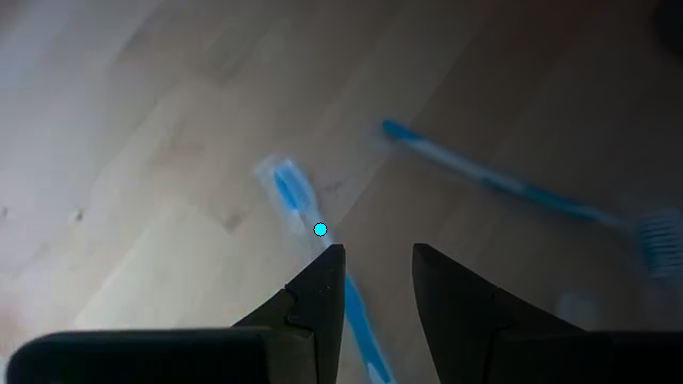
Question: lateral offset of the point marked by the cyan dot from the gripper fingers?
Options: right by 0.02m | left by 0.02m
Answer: left by 0.02m

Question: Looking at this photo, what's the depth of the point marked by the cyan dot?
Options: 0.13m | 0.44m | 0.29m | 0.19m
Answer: 0.19m

